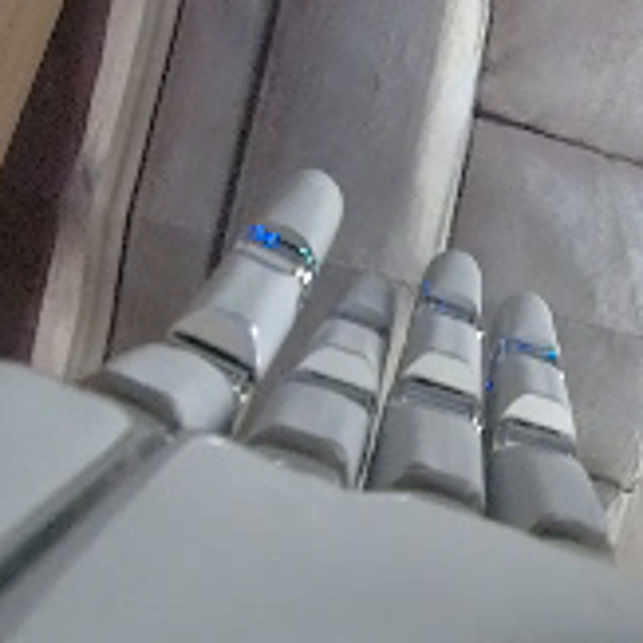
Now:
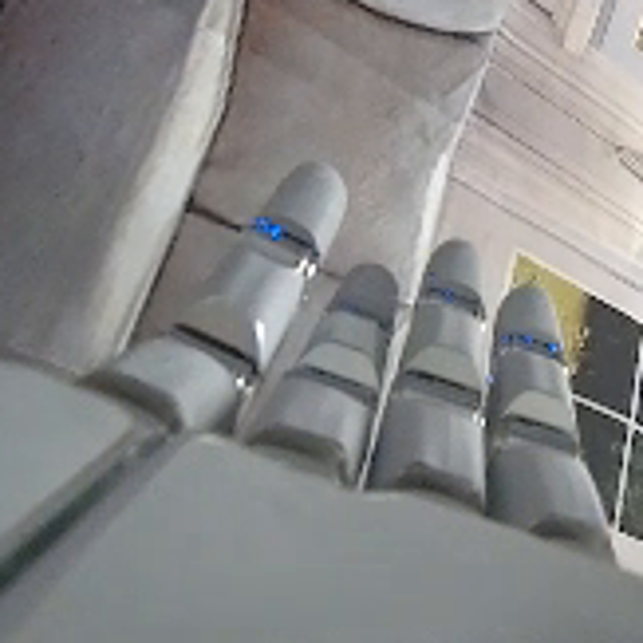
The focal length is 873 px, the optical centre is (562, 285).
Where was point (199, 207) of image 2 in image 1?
[485, 111]
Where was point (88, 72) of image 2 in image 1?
[370, 3]
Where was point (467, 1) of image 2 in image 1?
out of view
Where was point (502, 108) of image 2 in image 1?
out of view
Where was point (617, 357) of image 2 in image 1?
out of view
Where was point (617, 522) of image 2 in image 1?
out of view
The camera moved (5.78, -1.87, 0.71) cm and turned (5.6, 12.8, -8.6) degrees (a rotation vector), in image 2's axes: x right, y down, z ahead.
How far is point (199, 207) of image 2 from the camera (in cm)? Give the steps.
Same point in image 1: (485, 111)
Lens distortion: small, but non-square pixels can throw off triangulation
Depth by eye ≈ 50.2 cm
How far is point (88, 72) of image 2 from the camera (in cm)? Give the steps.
Same point in image 1: (370, 3)
Lens distortion: small, but non-square pixels can throw off triangulation
Depth by eye ≈ 48.3 cm
